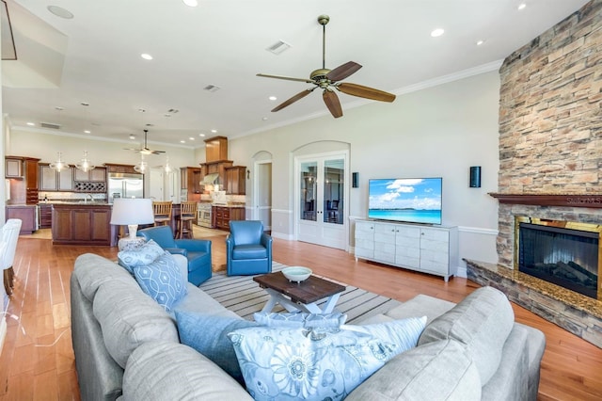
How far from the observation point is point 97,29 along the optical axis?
3.37 metres

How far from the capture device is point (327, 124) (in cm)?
650

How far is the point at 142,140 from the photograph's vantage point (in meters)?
10.6

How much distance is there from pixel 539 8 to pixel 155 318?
4407 millimetres

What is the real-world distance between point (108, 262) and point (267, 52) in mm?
3238

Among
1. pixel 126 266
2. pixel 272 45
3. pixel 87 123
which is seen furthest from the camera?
pixel 87 123

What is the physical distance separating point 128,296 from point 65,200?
10.8 m

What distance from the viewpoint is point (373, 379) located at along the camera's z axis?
0.77 m

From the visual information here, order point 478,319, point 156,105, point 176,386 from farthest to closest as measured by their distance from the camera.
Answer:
1. point 156,105
2. point 478,319
3. point 176,386

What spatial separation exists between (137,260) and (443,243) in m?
4.04

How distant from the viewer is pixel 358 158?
5.90 metres

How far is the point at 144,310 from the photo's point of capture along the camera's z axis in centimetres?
121

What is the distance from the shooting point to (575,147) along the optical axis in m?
3.12

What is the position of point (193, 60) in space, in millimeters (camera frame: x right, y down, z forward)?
(-1594, -2067, 4152)

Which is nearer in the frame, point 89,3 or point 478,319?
point 478,319

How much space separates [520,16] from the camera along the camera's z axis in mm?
3104

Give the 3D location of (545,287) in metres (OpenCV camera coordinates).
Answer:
(2.79, 0.99, 3.20)

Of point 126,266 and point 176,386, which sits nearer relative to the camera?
point 176,386

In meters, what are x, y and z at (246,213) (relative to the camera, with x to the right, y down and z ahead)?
(-1.76, 0.41, 9.14)

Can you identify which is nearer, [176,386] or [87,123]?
[176,386]

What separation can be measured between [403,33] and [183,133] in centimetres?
779

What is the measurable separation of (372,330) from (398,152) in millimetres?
4753

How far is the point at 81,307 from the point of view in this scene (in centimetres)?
159
